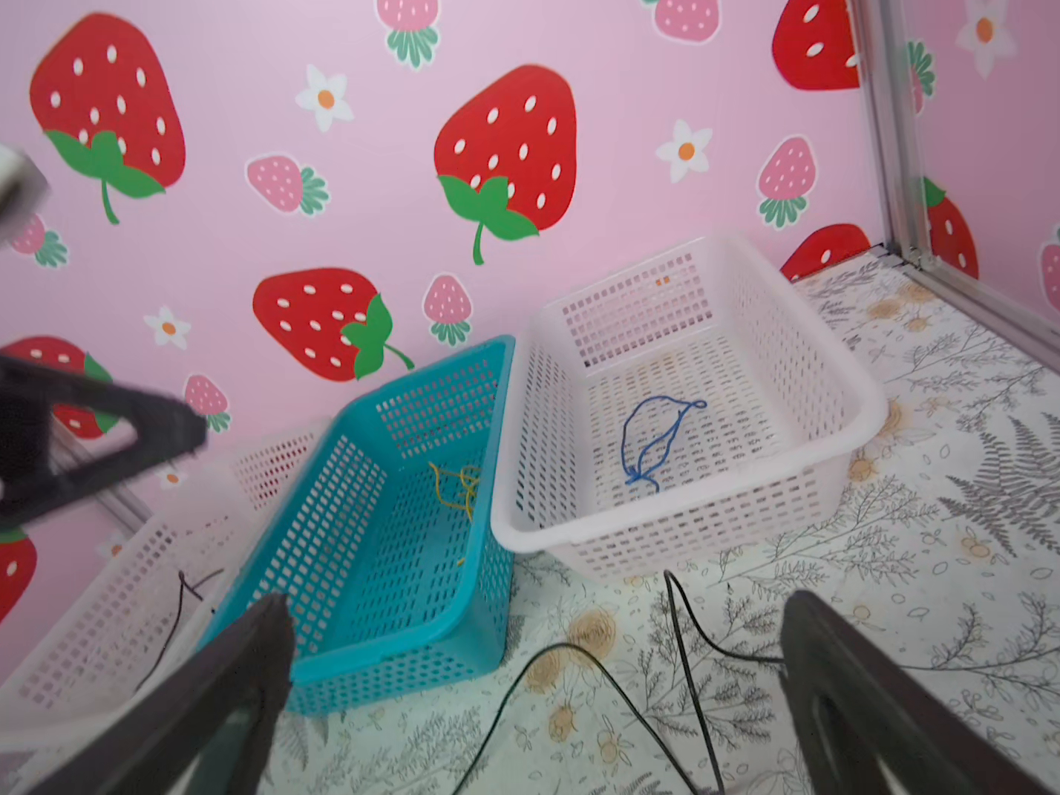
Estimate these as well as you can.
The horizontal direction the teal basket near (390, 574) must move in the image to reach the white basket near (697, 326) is right.
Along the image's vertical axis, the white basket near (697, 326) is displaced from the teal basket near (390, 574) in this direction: up.
